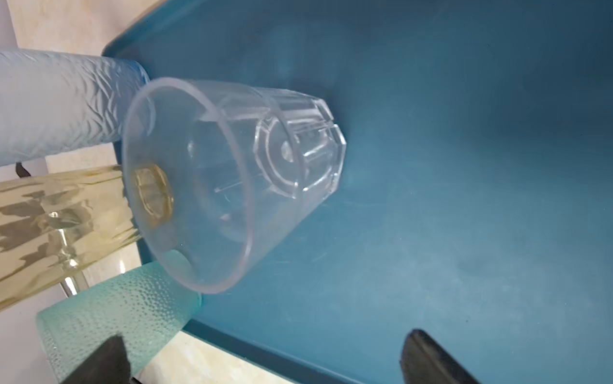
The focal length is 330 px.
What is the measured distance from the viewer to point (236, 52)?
0.205 m

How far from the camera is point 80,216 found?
22.2cm

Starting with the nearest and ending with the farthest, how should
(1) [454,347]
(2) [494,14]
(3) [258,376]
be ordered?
(2) [494,14]
(1) [454,347]
(3) [258,376]

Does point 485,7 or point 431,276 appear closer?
point 485,7

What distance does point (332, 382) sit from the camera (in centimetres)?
23.6

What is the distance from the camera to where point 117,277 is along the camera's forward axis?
0.868ft

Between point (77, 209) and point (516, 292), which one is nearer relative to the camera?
point (516, 292)

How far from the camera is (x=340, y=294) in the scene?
0.701ft

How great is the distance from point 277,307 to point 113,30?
0.282 m

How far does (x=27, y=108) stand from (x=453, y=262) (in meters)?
0.265

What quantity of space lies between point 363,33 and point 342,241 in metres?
0.109

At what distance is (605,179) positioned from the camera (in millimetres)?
133

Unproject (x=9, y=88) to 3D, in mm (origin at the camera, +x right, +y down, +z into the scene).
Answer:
(-188, -61, 180)

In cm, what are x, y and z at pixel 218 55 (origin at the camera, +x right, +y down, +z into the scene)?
(-6.2, -8.9, 21.5)

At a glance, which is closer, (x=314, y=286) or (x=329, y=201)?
(x=329, y=201)

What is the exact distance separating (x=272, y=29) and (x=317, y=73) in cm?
4.0

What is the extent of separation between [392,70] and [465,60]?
3.0 cm

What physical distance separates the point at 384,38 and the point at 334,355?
0.187 meters

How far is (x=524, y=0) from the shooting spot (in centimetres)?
12.9

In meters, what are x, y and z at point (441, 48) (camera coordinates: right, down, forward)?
(0.058, -0.059, 0.147)

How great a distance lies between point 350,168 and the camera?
0.185m

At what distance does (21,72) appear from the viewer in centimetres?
18.6

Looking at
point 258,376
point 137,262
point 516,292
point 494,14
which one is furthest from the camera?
point 137,262
